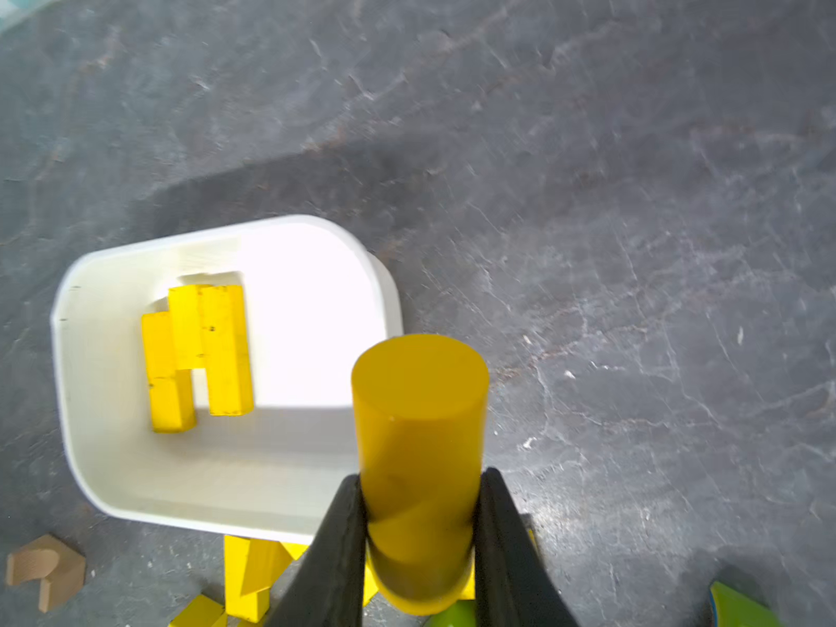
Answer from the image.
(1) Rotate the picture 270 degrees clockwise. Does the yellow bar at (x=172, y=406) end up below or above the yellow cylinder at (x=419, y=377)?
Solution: Below
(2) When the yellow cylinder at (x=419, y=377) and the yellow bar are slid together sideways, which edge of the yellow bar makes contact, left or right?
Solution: Right
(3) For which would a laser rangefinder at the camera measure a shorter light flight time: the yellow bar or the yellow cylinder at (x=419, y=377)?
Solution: The yellow cylinder
